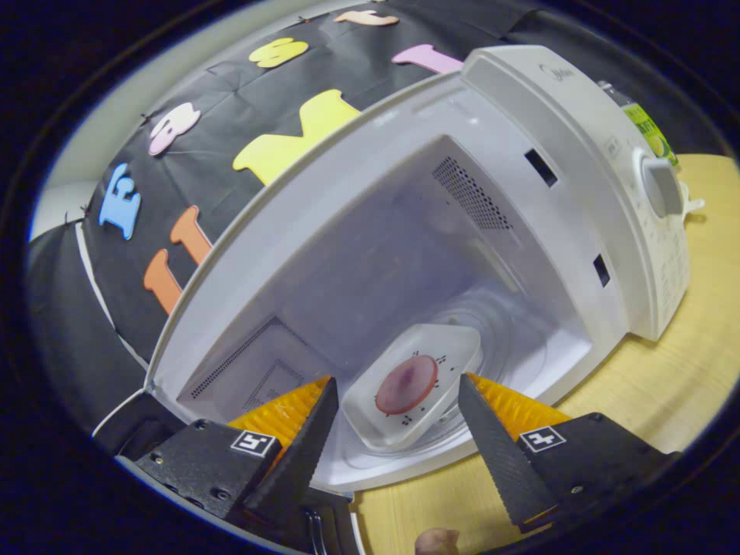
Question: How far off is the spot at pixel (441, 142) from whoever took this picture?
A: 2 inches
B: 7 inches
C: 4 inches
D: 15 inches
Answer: C

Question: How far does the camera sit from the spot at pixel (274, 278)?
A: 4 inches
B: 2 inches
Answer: A

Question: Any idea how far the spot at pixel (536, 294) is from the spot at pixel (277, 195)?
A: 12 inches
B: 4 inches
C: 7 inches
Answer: C

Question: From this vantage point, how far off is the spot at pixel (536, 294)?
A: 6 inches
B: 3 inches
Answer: A

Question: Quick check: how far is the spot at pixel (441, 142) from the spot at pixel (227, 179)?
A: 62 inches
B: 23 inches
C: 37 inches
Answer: B

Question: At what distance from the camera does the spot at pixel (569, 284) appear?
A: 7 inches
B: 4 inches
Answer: B

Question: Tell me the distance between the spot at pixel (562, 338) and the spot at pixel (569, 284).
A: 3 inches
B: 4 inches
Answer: A

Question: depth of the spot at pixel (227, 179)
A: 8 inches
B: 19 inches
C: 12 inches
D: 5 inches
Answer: B

